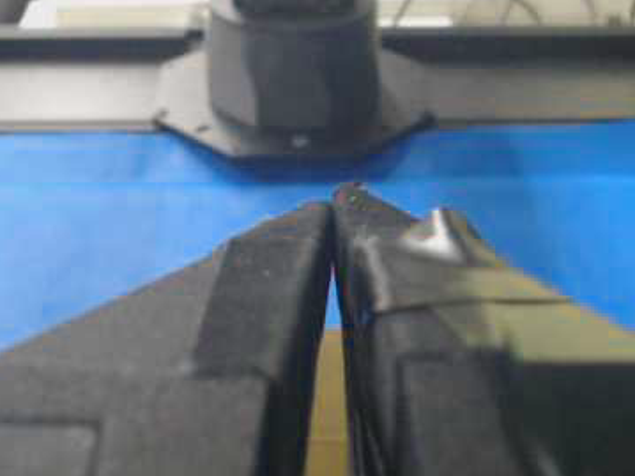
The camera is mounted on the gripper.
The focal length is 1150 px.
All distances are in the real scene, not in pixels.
<question>how far is it pixel 358,98 to pixel 11,206
Roughly is fine.</question>
<answer>0.25 m</answer>
<question>Along the viewing direction, how far away is pixel 153,255? Roughly is fine.</question>
<answer>0.70 m</answer>
<question>Determine the distance from pixel 550,264 to pixel 149,46. Roughly is fine.</question>
<answer>0.41 m</answer>
<question>Quick check: how far is pixel 563,71 from pixel 153,255? Roughly is fine.</question>
<answer>0.41 m</answer>
